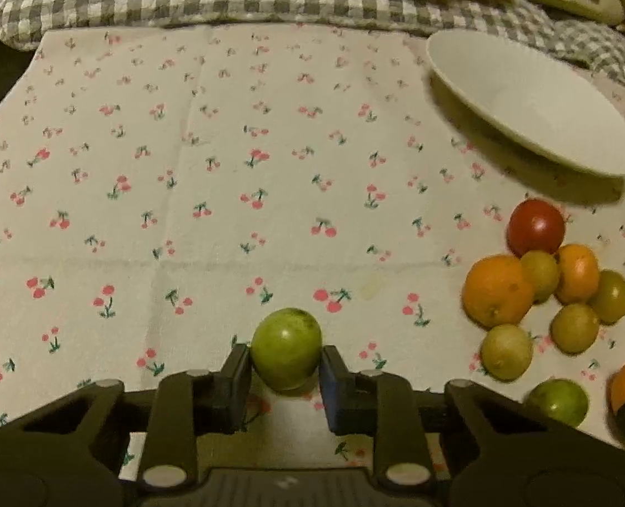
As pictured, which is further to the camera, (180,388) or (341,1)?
(341,1)

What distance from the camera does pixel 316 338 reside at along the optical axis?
0.144 metres

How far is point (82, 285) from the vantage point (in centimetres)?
18.5

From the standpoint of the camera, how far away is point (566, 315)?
0.189 metres

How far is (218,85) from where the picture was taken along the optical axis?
0.304 metres

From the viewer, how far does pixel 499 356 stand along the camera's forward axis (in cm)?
17.1

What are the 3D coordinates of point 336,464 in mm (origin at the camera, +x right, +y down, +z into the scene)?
(11, 84, 150)

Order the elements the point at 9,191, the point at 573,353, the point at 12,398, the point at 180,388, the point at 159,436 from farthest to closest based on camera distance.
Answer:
1. the point at 9,191
2. the point at 573,353
3. the point at 12,398
4. the point at 180,388
5. the point at 159,436

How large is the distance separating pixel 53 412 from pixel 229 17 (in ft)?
1.303

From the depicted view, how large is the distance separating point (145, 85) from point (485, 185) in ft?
0.887

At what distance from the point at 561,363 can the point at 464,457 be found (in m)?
0.153

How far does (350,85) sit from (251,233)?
169mm

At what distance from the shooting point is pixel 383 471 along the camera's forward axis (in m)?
0.063

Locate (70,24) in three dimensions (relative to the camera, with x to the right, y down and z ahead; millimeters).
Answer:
(-253, -247, 336)

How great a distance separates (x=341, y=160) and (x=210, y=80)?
136 mm

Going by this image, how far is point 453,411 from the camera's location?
0.291ft

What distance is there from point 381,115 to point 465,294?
0.160 meters

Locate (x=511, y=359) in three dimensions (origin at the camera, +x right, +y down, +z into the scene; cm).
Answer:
(9.1, 4.8, 16.9)

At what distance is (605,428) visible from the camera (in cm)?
16.5

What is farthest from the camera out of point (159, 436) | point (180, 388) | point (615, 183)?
point (615, 183)

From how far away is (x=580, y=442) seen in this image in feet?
0.204

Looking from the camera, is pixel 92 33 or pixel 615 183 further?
pixel 92 33

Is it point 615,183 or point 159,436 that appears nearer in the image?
point 159,436
